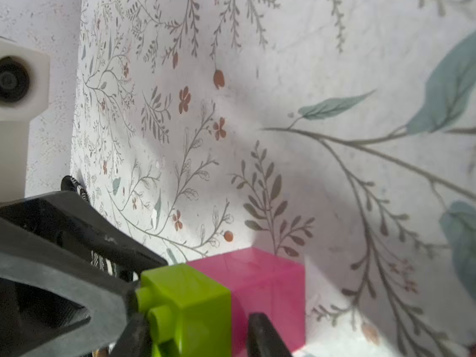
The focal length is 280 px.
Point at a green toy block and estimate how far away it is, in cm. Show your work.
Location: (184, 301)
Endpoints: (153, 343), (230, 331)
Size in the image = √((230 − 153)² + (343 − 331)²) = 78 px
Actual size ≈ 2.5 cm
Distance from the camera = focal length × actual size / size in the image = 280 × 2.5 / 78 = 9.0 cm
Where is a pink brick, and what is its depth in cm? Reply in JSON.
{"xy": [262, 278], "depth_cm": 10.2}
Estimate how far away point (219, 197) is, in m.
0.162
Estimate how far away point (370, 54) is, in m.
0.093
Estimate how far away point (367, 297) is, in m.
0.095
